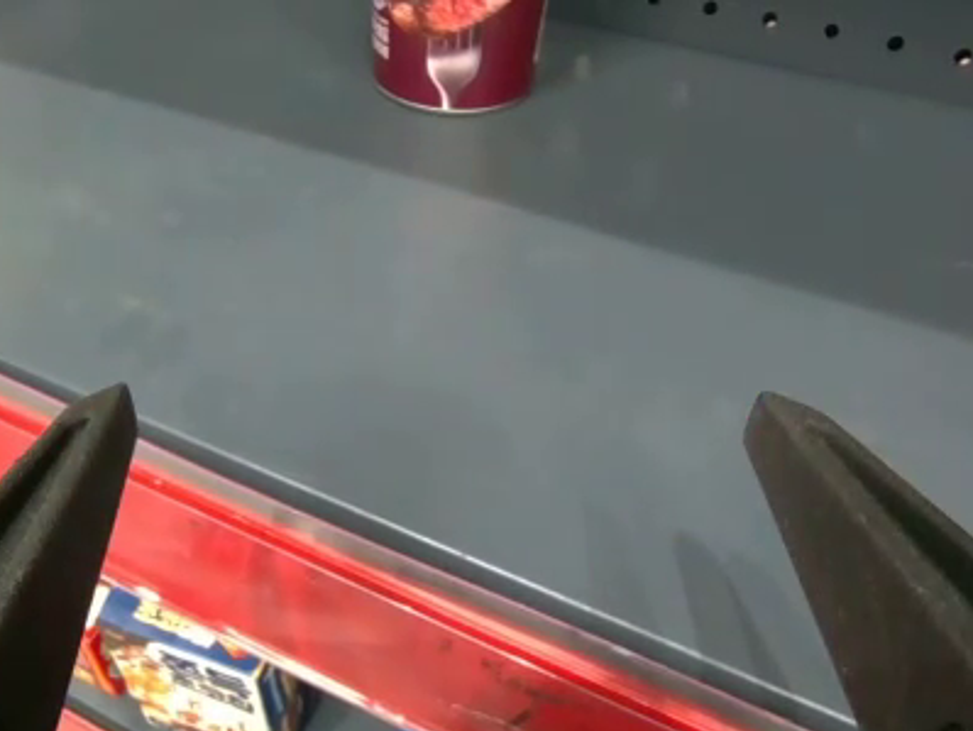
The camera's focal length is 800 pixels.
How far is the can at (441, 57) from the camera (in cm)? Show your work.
Real size: about 6.2 cm
Edges: (375, 57), (536, 57)
Apparent size = 536 - 375 = 161 px
Distance from the camera = focal length * real size / apparent size = 800 * 6.2 / 161 = 30.8 cm
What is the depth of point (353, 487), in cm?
18.7
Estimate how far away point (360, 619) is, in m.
0.183
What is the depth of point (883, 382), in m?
0.210
